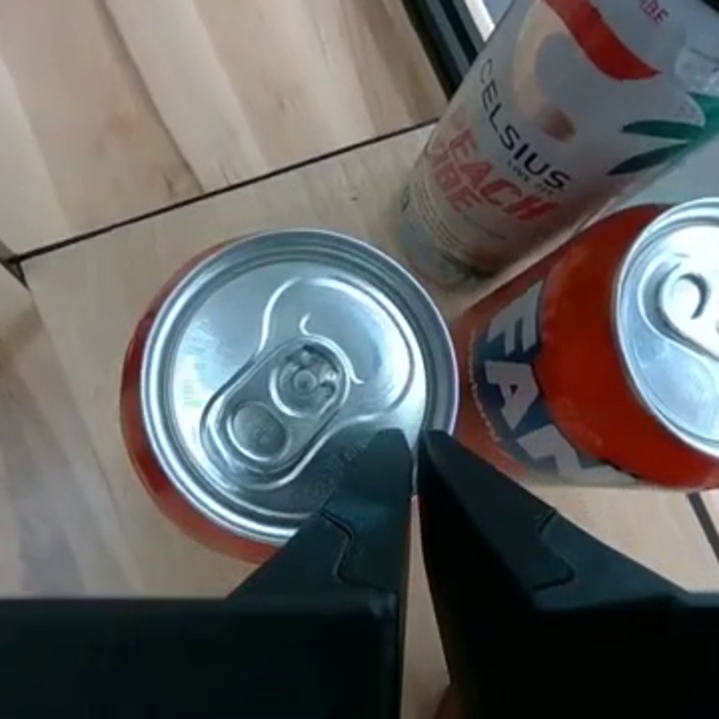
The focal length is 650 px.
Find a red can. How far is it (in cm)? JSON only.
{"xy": [654, 356], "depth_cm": 12.6}
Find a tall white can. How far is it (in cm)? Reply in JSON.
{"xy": [610, 80], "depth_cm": 12.1}
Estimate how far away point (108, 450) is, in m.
0.217
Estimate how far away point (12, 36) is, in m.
0.280
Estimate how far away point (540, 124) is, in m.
0.143
